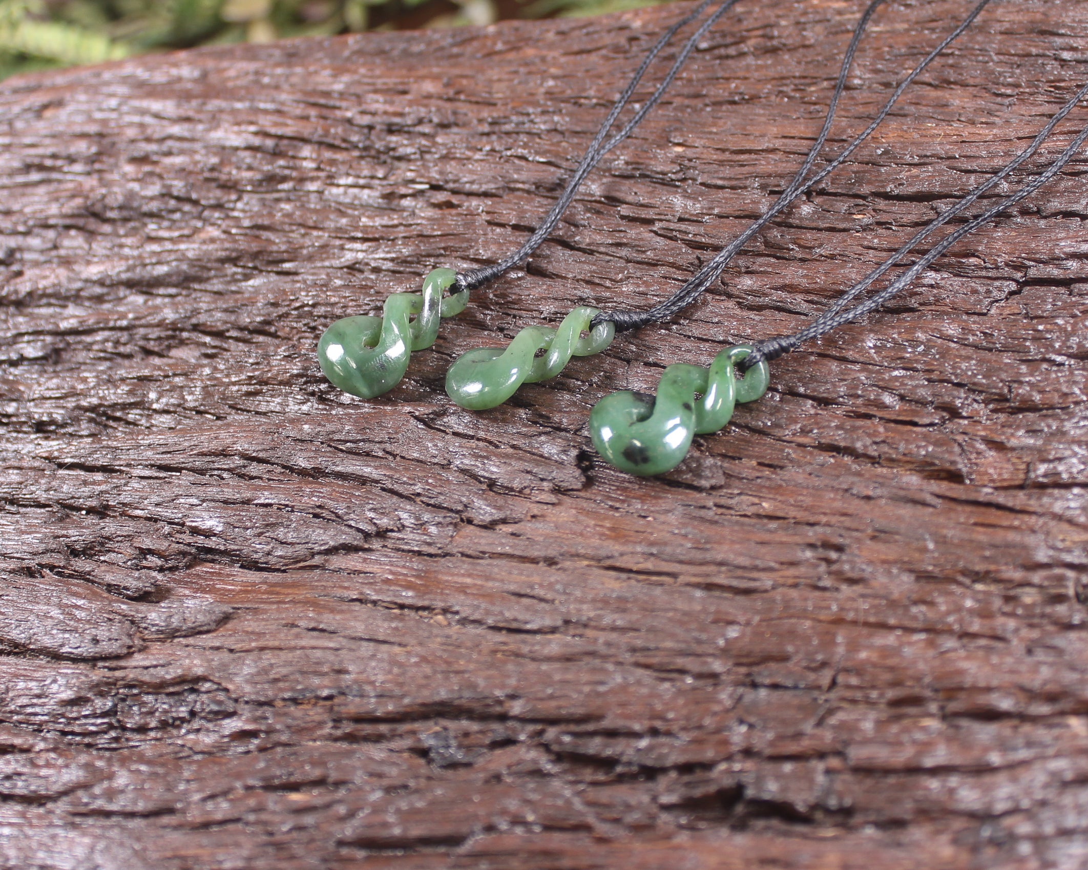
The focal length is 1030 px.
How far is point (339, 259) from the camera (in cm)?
21.0
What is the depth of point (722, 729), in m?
0.139
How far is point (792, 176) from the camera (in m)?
0.203
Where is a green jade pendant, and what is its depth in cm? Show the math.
Position in the image: (672, 412)
Edges: (599, 451), (766, 364)
Size in the image = √((766 − 599)² + (451 − 364)²) = 188 px
True size ≈ 3.0 cm
Depth = focal length × true size / size in the image = 1030 × 3.0 / 188 = 16.4 cm
